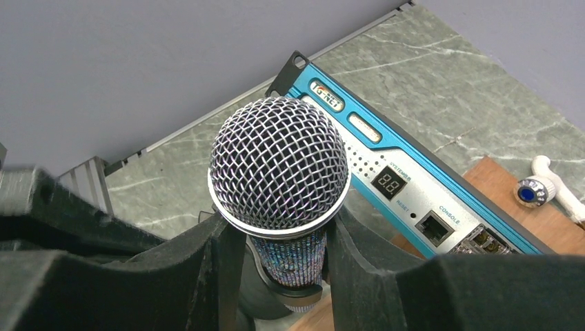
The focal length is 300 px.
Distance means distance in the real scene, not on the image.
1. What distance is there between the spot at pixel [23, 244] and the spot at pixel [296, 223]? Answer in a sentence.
As the crow flies, the spot at pixel [23, 244] to the spot at pixel [296, 223] is 4.1 in.
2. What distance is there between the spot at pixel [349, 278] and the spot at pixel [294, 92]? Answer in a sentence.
As the crow flies, the spot at pixel [349, 278] to the spot at pixel [294, 92] is 6.4 in.
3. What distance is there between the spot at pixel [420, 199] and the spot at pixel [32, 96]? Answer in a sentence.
As the crow flies, the spot at pixel [420, 199] to the spot at pixel [32, 96] is 20.5 in.
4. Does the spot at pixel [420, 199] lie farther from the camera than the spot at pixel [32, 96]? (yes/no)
No.
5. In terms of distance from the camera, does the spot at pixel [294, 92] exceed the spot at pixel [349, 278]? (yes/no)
Yes.
